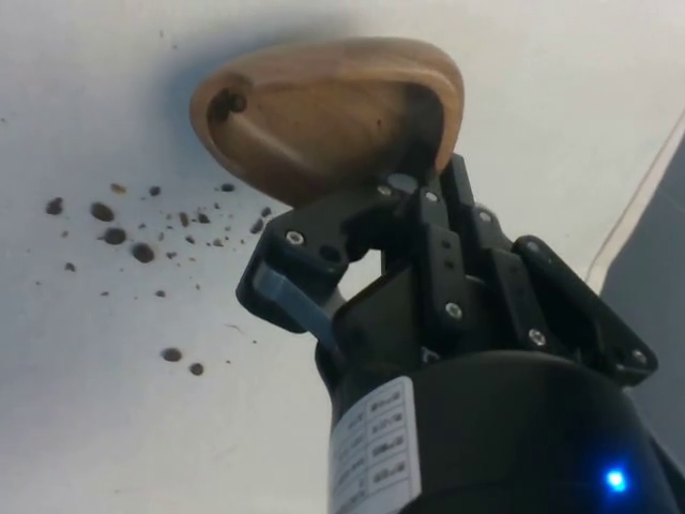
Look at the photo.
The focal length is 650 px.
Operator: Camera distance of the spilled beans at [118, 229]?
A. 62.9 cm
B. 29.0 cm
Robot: B
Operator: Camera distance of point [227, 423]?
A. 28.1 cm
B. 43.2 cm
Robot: B
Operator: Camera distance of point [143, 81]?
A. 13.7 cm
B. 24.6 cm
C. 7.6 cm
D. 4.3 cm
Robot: B
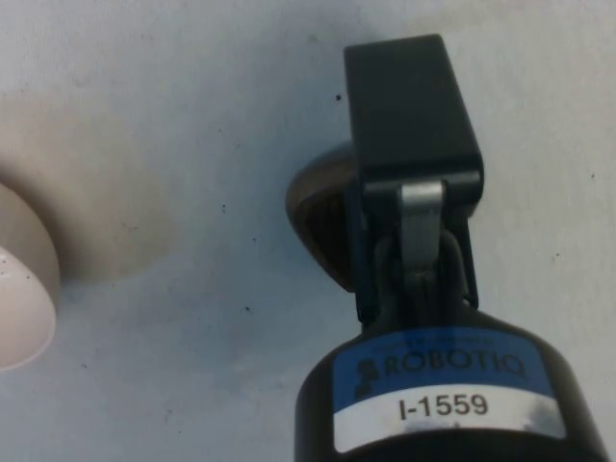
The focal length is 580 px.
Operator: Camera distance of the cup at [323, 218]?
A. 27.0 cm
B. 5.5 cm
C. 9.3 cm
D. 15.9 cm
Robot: A
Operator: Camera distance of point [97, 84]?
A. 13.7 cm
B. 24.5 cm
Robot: B
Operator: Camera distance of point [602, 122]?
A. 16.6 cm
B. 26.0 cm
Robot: B
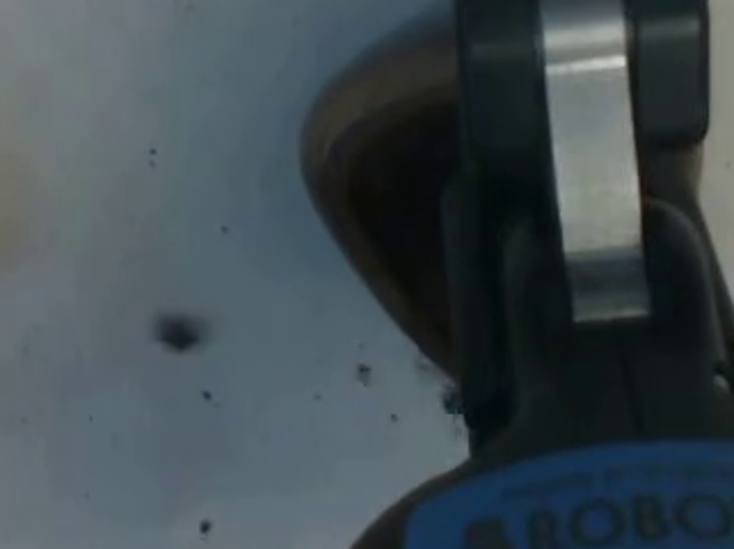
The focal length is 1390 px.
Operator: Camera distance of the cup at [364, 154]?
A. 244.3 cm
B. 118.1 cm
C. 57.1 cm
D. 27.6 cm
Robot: D
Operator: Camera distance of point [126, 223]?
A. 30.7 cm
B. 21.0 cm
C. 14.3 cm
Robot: A
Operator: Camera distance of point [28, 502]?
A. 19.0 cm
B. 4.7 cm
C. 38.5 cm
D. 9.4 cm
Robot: C
